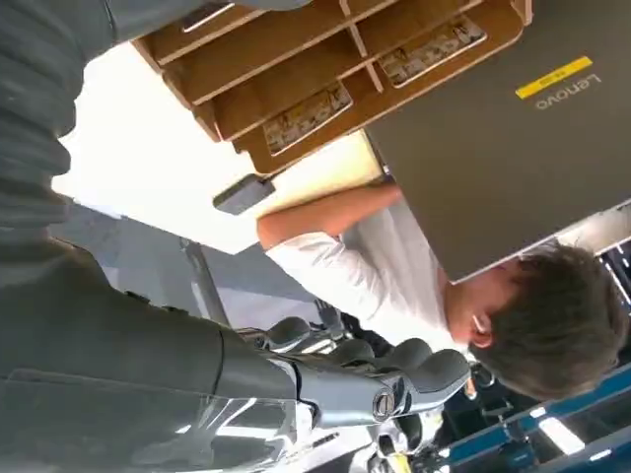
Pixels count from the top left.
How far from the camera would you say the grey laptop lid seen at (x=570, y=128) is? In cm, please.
34.9 cm
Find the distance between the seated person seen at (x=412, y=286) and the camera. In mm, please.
681 mm
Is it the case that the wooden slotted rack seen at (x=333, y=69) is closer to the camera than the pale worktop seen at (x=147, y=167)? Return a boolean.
true
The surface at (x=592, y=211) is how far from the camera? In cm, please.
31.2 cm
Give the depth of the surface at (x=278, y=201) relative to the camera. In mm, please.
638 mm
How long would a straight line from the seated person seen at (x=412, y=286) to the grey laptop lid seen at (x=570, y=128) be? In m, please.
0.380 m
